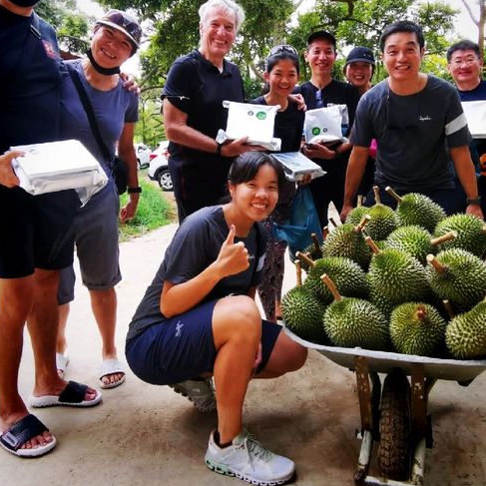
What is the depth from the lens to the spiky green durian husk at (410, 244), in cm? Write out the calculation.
Edges: (393, 230), (433, 252)
Actual span across the view ≈ 18.3 cm
Span in pixels = sqrt((433 - 393)^2 + (252 - 230)^2) = 46 px
Focal length ≈ 450 px
Depth = focal length * actual span / span in pixels = 450 * 18.3 / 46 = 179.0 cm
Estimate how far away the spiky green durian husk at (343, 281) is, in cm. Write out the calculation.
Edges: (304, 282), (368, 282)
Actual span across the view ≈ 25.7 cm
Span in pixels = 368 - 304 = 64 px
Depth = focal length * actual span / span in pixels = 450 * 25.7 / 64 = 180.7 cm
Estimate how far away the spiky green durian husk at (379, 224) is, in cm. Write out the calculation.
Edges: (380, 203), (380, 240)
Actual span across the view ≈ 17.4 cm
Span in pixels = 240 - 203 = 37 px
Depth = focal length * actual span / span in pixels = 450 * 17.4 / 37 = 211.6 cm
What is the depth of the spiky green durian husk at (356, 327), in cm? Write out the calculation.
Edges: (323, 324), (388, 324)
Actual span across the view ≈ 22.7 cm
Span in pixels = 388 - 323 = 65 px
Depth = focal length * actual span / span in pixels = 450 * 22.7 / 65 = 157.2 cm
